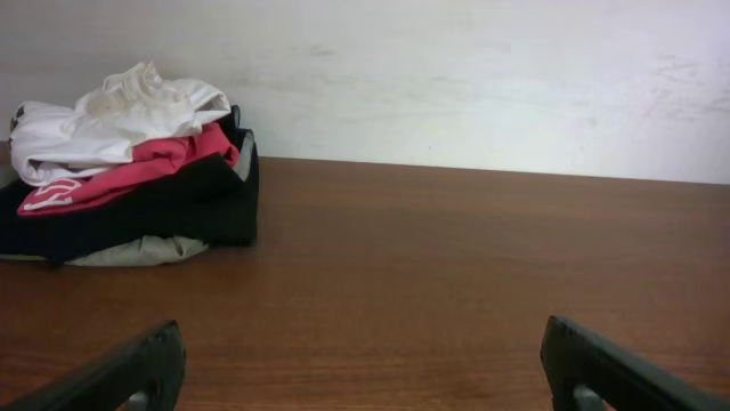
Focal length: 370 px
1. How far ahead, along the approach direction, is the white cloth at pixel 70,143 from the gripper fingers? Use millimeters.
300 mm.
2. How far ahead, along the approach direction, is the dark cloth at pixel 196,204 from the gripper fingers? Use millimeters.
277 mm.
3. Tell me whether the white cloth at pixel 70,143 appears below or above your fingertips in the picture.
Above.
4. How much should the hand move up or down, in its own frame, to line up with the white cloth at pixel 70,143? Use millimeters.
Down: 36 mm.
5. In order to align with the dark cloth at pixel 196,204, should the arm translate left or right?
Left.
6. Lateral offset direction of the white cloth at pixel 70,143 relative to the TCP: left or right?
Left.
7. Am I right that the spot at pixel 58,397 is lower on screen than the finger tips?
Yes.
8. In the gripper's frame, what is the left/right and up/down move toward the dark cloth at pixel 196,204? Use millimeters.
Left: 178 mm, then down: 96 mm.
